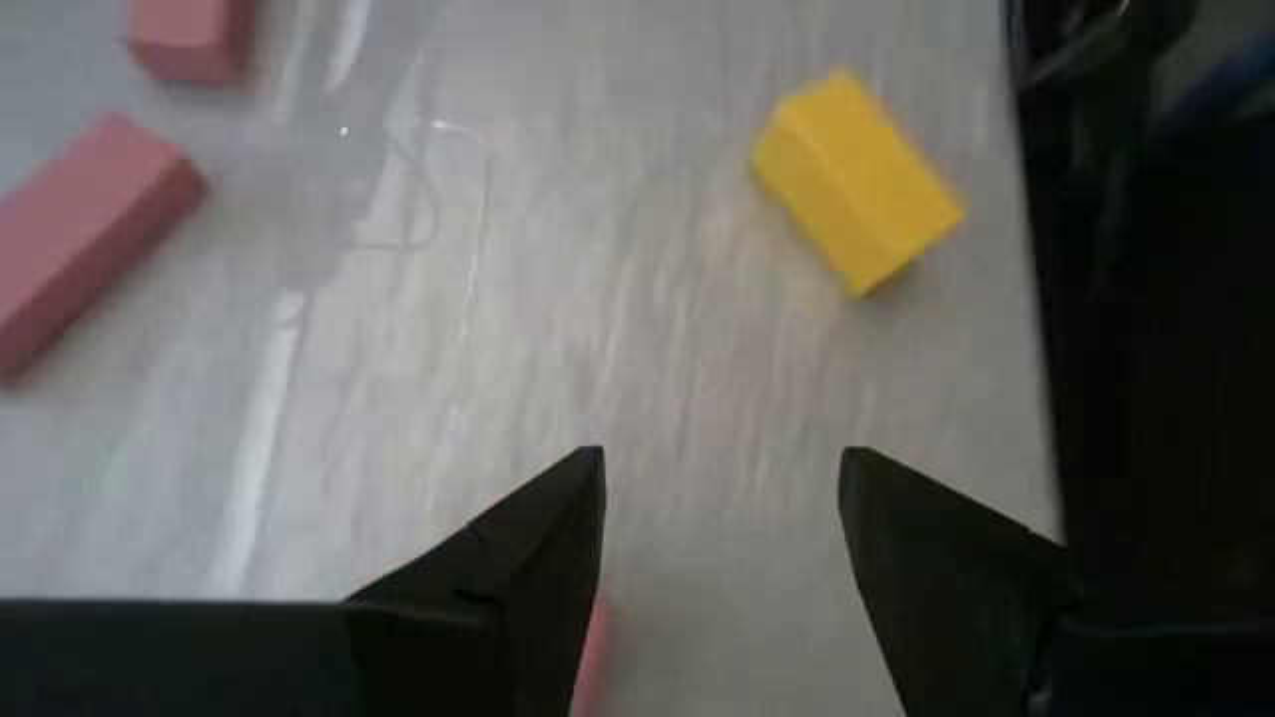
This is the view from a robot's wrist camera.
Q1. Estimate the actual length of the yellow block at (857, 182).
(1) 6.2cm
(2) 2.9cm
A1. (1) 6.2cm

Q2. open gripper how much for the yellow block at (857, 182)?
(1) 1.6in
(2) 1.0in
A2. (1) 1.6in

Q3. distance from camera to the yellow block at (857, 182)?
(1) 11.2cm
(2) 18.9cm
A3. (2) 18.9cm

